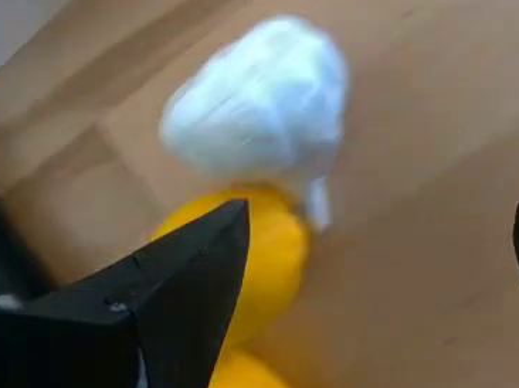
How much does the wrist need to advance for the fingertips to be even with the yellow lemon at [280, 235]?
3.7 centimeters.
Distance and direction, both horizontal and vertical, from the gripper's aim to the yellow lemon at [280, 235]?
Left by 2.6 centimeters and down by 2.6 centimeters.
